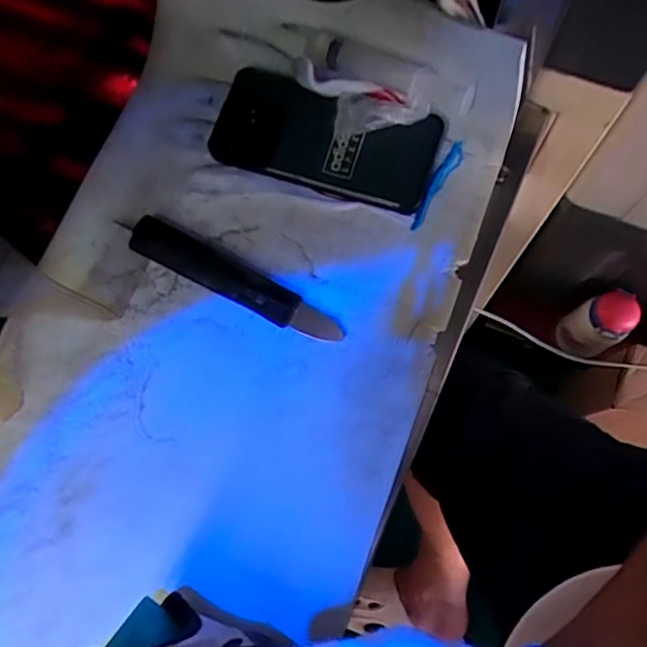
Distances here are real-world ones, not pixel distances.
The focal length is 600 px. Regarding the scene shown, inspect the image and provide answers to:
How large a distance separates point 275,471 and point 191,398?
7.8cm

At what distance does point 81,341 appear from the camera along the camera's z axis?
0.42m

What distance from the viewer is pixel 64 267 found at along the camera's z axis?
0.44m

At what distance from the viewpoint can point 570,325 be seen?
941 mm

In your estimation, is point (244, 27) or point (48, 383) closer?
point (48, 383)

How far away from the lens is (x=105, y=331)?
42.7cm

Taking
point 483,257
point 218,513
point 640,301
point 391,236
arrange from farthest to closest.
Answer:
point 640,301 → point 483,257 → point 391,236 → point 218,513

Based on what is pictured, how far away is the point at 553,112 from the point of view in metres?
0.48

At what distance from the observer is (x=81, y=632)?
0.37 metres

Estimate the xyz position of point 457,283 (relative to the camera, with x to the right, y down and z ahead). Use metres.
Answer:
(0.097, -0.029, 0.433)

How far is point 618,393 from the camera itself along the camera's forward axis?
0.85 meters

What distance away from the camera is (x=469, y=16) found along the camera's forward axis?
0.38 metres

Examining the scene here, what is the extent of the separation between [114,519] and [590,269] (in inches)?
28.60

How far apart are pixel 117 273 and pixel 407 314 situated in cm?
21.4

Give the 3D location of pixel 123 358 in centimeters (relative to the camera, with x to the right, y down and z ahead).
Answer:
(-14.1, 2.5, 42.2)

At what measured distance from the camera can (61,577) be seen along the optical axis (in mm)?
382

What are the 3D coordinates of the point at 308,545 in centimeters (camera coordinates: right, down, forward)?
(-0.9, 14.3, 38.4)

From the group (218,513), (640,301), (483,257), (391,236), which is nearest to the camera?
(218,513)

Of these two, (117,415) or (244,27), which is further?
(244,27)

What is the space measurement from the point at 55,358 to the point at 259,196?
188 mm

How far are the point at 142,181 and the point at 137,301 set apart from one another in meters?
0.09

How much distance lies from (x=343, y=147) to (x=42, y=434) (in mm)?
293

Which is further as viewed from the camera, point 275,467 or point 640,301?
point 640,301
